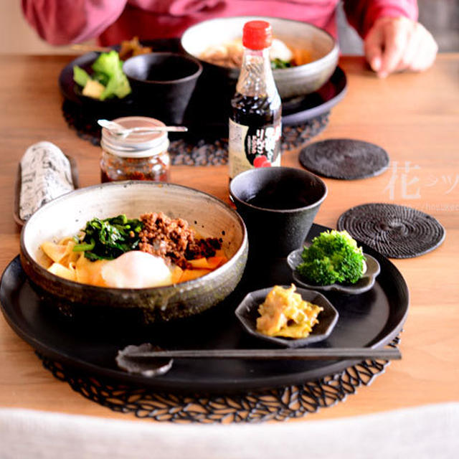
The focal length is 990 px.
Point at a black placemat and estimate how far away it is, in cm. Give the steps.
Pixel: (223, 402)
Edge pixels: (45, 368), (384, 371)
Size in pixels = sqrt((384 - 45)**2 + (371 - 368)**2) = 339 px
Physical size ~ 28.8 cm
Distance = focal length * physical size / size in pixels = 990 * 28.8 / 339 = 84.1 cm
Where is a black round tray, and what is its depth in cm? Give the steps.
Pixel: (203, 97)
Edge pixels: (61, 90), (336, 103)
Size in pixels = sqrt((336 - 61)**2 + (103 - 90)**2) = 275 px
Physical size ~ 36.9 cm
Distance = focal length * physical size / size in pixels = 990 * 36.9 / 275 = 132.8 cm
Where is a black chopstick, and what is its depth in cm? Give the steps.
Pixel: (274, 354)
Edge pixels: (123, 354), (401, 354)
Size in pixels = 401 - 123 = 278 px
Physical size ~ 23.6 cm
Distance = focal length * physical size / size in pixels = 990 * 23.6 / 278 = 84.0 cm
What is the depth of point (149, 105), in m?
1.235
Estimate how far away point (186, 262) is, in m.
0.947
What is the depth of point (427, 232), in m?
1.084
